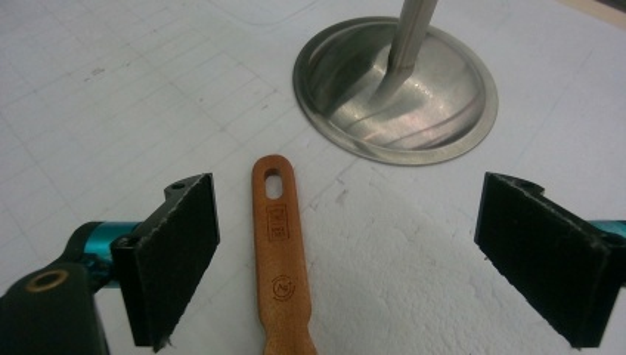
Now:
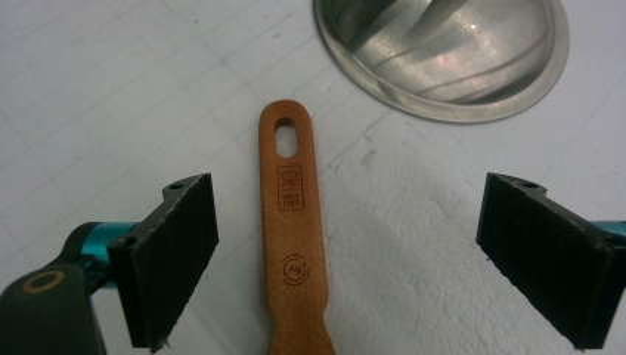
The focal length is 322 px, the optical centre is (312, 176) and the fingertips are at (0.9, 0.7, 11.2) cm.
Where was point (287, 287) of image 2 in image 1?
[276, 303]
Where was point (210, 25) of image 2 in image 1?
[212, 102]
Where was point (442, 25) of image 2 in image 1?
[396, 93]
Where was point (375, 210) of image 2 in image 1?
[349, 239]
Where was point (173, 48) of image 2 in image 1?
[183, 120]
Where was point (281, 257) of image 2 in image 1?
[271, 278]
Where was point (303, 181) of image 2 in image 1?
[288, 216]
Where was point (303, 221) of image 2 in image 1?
[288, 248]
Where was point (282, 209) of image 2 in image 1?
[271, 239]
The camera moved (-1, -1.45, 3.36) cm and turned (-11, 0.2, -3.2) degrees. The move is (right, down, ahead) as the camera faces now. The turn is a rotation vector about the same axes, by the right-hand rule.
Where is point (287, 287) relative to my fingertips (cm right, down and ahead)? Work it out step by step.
In image 1: (276, 303)
Lens distortion: small
With the camera's turn undone = (276, 303) rotated by (11, -0.2, 3.2) degrees = (272, 234)
Parallax in y = 234 - 287 = -53 px
Pixels from centre = 234 - 176 = 58 px
Depth = (focal length * move down - pixels from centre * move ahead) / parallax = (322 * (-1.45) - 58 * 3.36) / (-53) = (-466.9 - 194.88) / (-53) = -661.78 / (-53) = 12.5 cm
Right of the camera = (x - centre x) * depth / focal length = (287 - 312) * 12.5 / 322 = -1.0 cm
Down from the camera = (y - centre y) * depth / focal length = (287 - 176) * 12.5 / 322 = 4.3 cm
From the fingertips = (right, down, depth) - fingertips = (-1.0, 4.3, 12.5) - (0.9, 0.7, 11.2) = (-1.9, 3.6, 1.3) cm
Is that point where the fingertips would close? no
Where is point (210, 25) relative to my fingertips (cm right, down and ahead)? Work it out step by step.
In image 1: (212, 102)
Lens distortion: small
With the camera's turn undone = (212, 102) rotated by (11, -0.2, 3.2) degrees = (210, 27)
Parallax in y = 27 - 25 = 2 px, too small to triangulate
Depth ≈ 17.2 cm
Right of the camera = (x - centre x) * depth / focal length = (210 - 312) * 17.2 / 322 = -5.4 cm
Down from the camera = (y - centre y) * depth / focal length = (25 - 176) * 17.2 / 322 = -8.1 cm
From the fingertips = (right, down, depth) - fingertips = (-5.4, -8.1, 17.2) - (0.9, 0.7, 11.2) = (-6.3, -8.8, 6.0) cm
Is that point where the fingertips would close? no
